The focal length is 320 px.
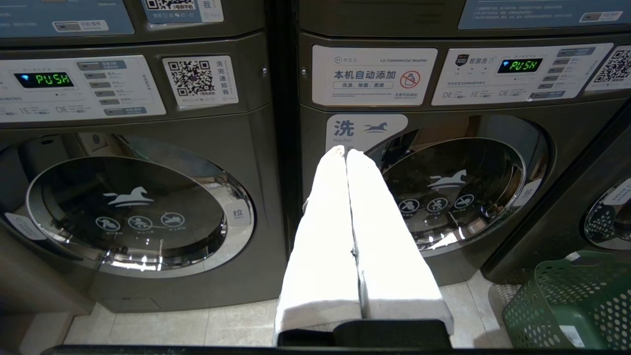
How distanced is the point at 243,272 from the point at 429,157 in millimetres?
655

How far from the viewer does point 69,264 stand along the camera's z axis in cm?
90.2

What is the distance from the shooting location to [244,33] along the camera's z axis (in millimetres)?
474

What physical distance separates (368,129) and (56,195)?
0.68m

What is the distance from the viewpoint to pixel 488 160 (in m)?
0.74

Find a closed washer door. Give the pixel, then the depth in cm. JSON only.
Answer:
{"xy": [443, 193], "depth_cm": 80.7}

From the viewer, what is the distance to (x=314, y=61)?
51.4 cm

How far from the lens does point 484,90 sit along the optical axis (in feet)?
1.84

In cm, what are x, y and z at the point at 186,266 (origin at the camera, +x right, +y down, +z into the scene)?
(-36.8, 24.0, 92.1)

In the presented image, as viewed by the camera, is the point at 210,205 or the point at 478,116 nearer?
the point at 478,116

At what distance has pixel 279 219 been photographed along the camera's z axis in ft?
2.85

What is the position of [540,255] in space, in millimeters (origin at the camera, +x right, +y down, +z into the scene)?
(757, 250, 1101)

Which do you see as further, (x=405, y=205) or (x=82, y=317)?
(x=82, y=317)

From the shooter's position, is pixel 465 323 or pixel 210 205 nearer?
pixel 210 205

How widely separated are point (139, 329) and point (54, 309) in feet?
1.05

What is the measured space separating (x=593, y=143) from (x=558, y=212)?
0.763ft

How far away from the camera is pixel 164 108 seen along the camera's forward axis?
0.54 meters

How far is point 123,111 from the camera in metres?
0.52
